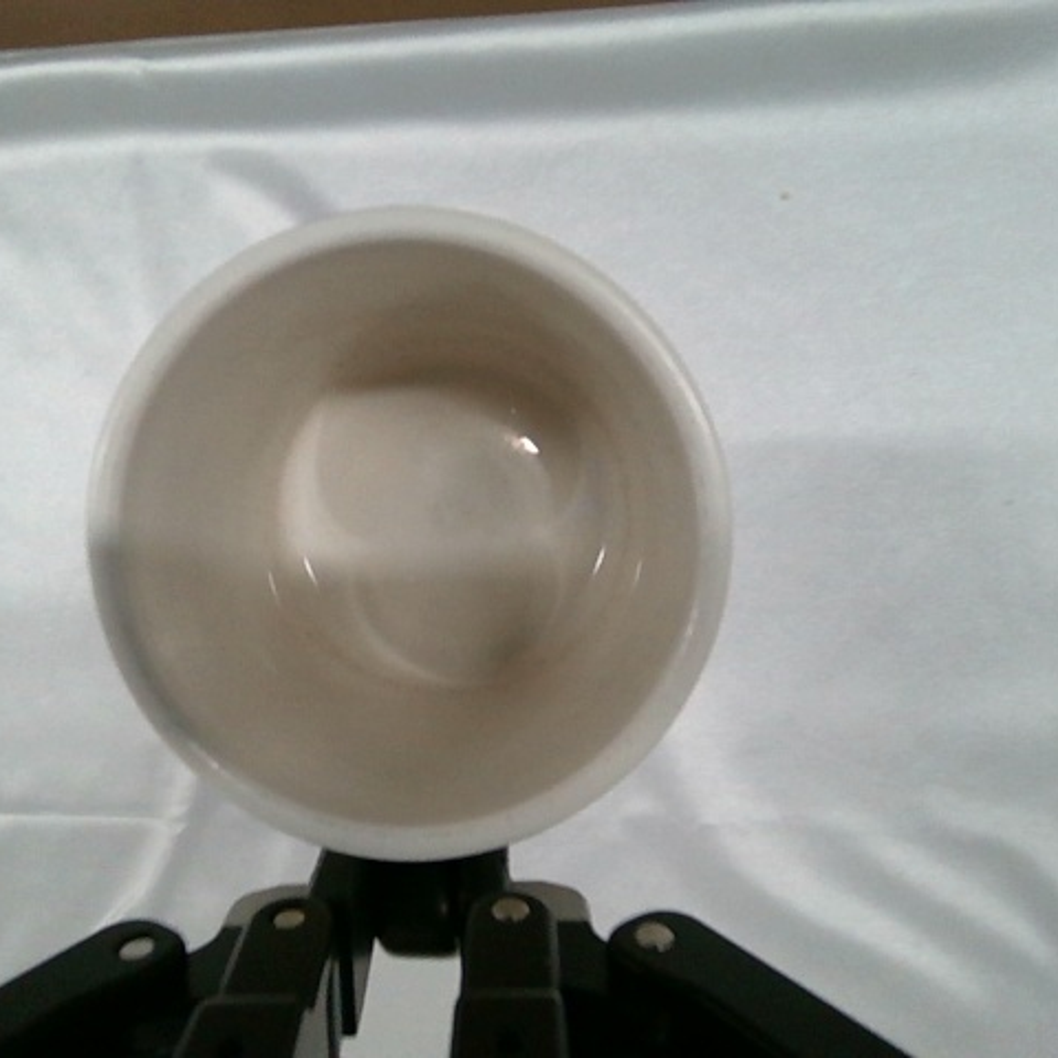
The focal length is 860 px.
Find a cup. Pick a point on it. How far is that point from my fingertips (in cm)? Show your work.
Where the fingertips would meet: at (420, 843), depth ~ 16.4 cm
Cup: at (411, 519), depth ~ 19.9 cm
Ahead = object depth - fingertip depth = 19.9 - 16.4 = 3.5 cm
Right of the fingertips ~ -0.4 cm
Down from the fingertips ~ -6.3 cm
Distance = sqrt(ahead**2 + right**2 + down**2) = sqrt(3.5**2 + (-0.4)**2 + (-6.3)**2) = 7.2 cm
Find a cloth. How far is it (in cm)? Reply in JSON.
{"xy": [891, 219], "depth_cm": 33.5}
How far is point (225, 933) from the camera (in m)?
0.120
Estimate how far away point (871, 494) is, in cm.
33.9
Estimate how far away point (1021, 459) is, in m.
0.330
